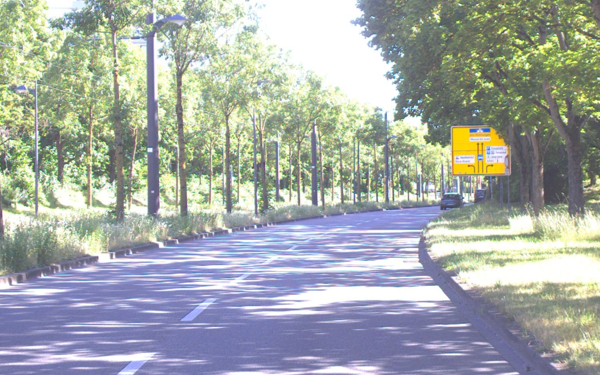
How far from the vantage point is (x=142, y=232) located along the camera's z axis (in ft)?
106

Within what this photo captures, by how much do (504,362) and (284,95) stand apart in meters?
52.8

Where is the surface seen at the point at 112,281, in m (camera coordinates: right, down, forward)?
(-2.89, 1.45, 21.78)

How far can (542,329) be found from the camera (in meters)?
13.0

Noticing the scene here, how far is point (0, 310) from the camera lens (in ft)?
55.7

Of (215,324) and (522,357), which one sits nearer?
(522,357)

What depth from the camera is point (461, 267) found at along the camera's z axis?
2308cm

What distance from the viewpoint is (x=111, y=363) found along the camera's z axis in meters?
11.9

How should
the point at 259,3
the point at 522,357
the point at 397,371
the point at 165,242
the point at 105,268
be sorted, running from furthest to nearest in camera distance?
the point at 259,3, the point at 165,242, the point at 105,268, the point at 522,357, the point at 397,371

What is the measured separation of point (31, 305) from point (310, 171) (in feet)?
200

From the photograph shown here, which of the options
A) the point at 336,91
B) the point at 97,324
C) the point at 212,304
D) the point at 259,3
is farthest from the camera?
the point at 336,91

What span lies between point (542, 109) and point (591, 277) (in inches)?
867

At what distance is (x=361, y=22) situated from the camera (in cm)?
3613

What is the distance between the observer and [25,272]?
72.1 feet

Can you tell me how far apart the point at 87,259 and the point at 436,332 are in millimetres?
12630

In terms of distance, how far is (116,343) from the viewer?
43.9 feet

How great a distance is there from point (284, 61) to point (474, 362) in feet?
142

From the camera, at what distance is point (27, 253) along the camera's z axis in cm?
2272

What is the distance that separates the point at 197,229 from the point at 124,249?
1104 centimetres

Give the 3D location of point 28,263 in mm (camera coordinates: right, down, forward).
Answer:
(-4342, 1207, 22563)

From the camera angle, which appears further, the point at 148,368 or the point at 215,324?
the point at 215,324

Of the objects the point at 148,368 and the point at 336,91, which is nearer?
the point at 148,368

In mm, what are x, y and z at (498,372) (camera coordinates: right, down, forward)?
(1587, 1473, 11300)
